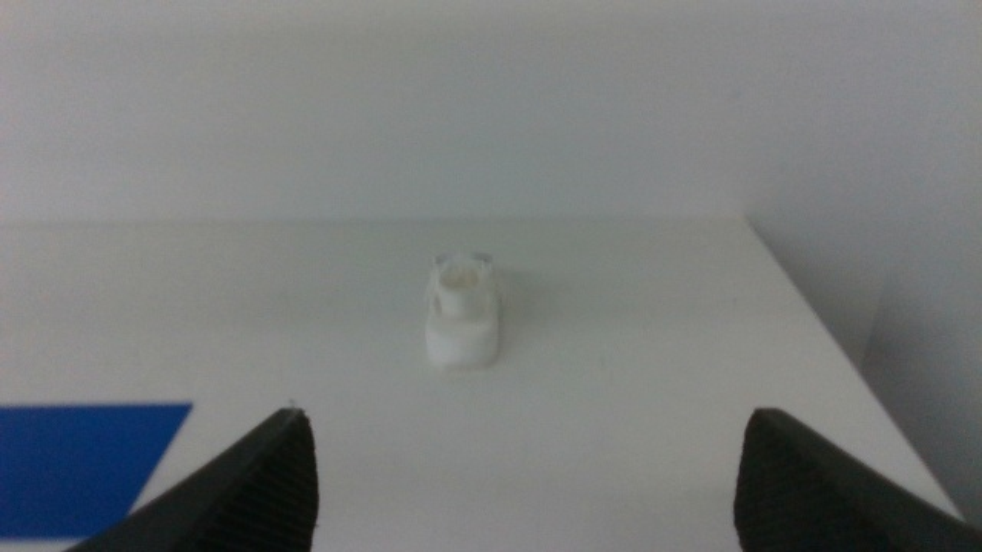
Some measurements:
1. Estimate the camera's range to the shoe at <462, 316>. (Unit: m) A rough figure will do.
0.44 metres.
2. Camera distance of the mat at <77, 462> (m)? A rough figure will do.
0.37 metres.
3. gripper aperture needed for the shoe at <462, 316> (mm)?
47 millimetres.
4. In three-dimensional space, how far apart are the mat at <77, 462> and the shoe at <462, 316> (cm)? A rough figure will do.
23 centimetres.
